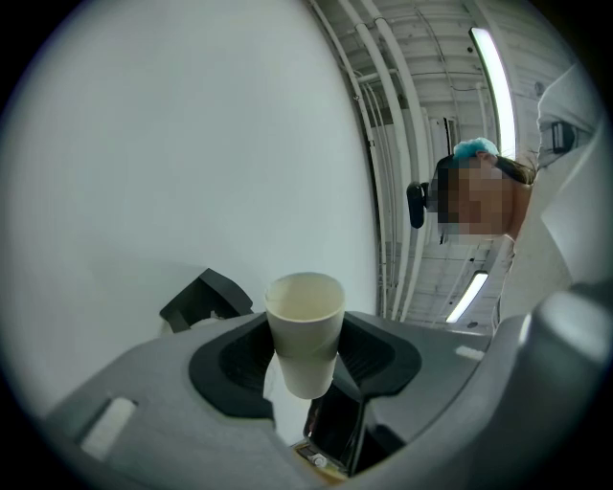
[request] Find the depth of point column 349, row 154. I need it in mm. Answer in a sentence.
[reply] I'd estimate 821mm.
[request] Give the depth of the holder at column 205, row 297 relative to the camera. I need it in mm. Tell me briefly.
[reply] Maybe 188mm.
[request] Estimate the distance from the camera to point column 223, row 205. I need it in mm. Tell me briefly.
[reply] Maybe 232mm.
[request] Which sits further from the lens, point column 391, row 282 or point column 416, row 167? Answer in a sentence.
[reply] I think point column 391, row 282.
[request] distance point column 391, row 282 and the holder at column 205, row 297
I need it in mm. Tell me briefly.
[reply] roughly 2544mm
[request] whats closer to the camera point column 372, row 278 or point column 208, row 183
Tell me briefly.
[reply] Looks like point column 208, row 183.
